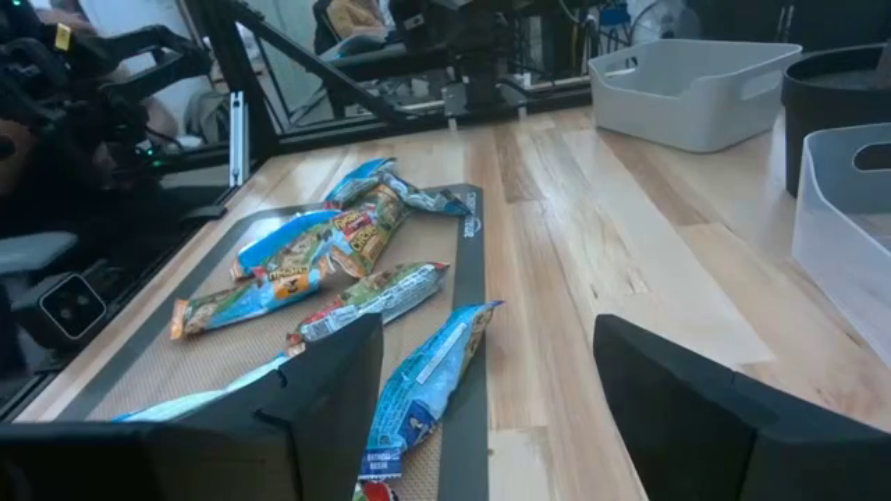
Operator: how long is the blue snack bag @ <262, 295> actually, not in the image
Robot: 5 inches
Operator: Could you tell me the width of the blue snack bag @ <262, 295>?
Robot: 1 inch
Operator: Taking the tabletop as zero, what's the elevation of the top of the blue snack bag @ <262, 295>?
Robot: 1 inch
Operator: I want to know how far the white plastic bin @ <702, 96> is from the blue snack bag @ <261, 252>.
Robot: 18 inches
